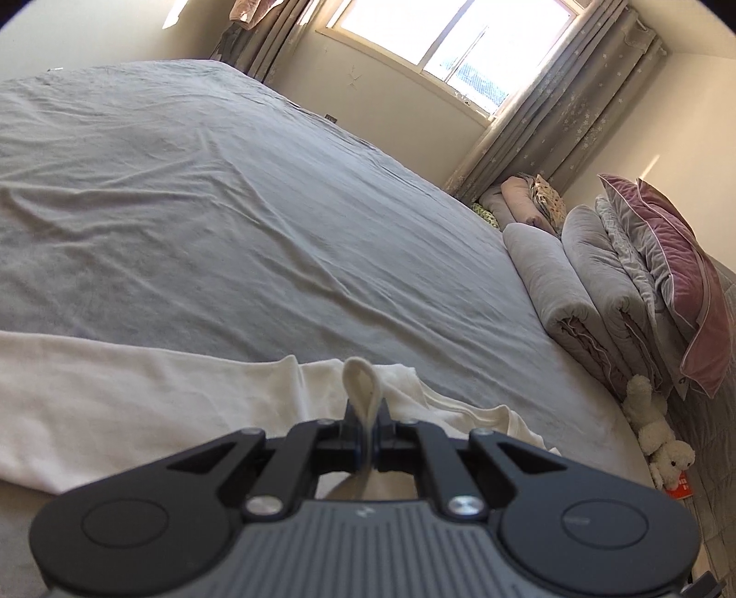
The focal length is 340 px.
Depth of the grey bed sheet located at [229, 207] from the viewer? Tell me briefly. -> 37.7cm.
What's the distance from my viewpoint to the spot at [542, 90]? Tell me briefly. -> I'd estimate 163.7cm.
distance camera the spot at [485, 140]
Tell me briefly. -> The spot at [485, 140] sits about 191.4cm away.
camera to the cream sweatshirt located at [137, 391] distance pls
Tell me briefly. -> 17.2cm from the camera.
Can you tell me whether the spot at [407, 140] or the spot at [424, 230] is closer to the camera? Tell me briefly. -> The spot at [424, 230] is closest.
Hey, which is nearer the camera, the spot at [386, 242] or the spot at [405, 173]? Tell me briefly. -> It's the spot at [386, 242].
